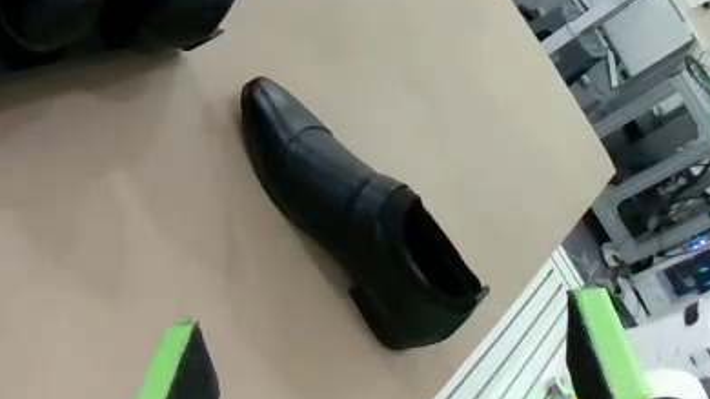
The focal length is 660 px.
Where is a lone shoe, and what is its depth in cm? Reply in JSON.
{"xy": [361, 219], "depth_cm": 51.3}
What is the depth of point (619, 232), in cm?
277.6
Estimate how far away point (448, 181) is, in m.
0.737
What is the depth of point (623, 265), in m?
2.829
